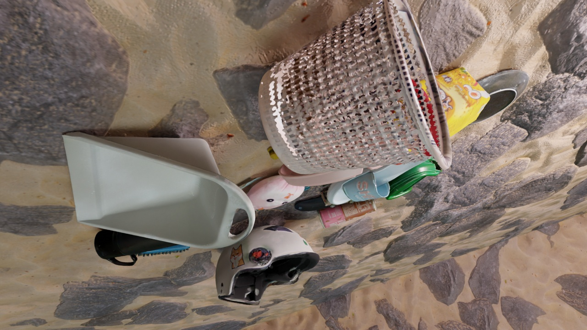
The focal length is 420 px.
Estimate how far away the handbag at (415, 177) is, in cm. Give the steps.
Endpoints: (386, 198), (439, 166)
Real size ≈ 14.8 cm
Apparent size = √((439 - 386)² + (198 - 166)²) = 62 px
Depth = focal length × real size / apparent size = 420 × 14.8 / 62 = 100.3 cm
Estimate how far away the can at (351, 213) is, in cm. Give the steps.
Endpoints: (320, 220), (374, 202)
Real size ≈ 14.8 cm
Apparent size = √((374 - 320)² + (220 - 202)²) = 57 px
Depth = focal length × real size / apparent size = 420 × 14.8 / 57 = 109.1 cm
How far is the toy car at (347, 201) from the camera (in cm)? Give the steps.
Endpoints: (321, 192), (352, 203)
Real size ≈ 7.9 cm
Apparent size = √((352 - 321)² + (203 - 192)²) = 33 px
Depth = focal length × real size / apparent size = 420 × 7.9 / 33 = 100.5 cm
